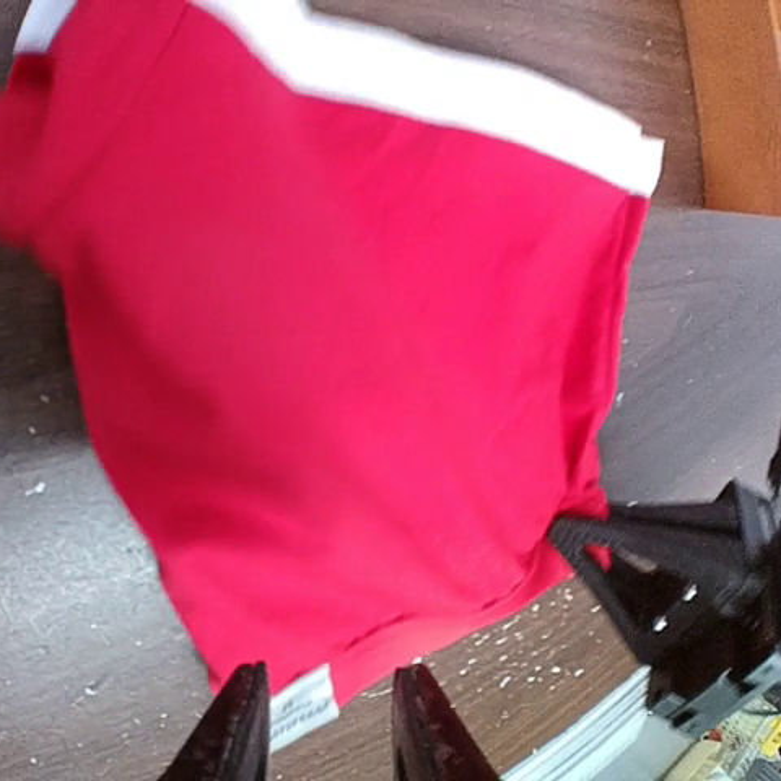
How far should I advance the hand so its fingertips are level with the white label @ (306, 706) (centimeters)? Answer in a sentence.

Projected onto the approach axis, the distance from the fingertips to the white label @ (306, 706) comes to 5.3 cm.

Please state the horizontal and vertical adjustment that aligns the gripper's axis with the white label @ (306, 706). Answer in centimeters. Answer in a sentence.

It's 0.9 cm to the left and 8.8 cm down in the gripper's frame.

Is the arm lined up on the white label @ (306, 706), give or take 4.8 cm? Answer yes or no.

No.

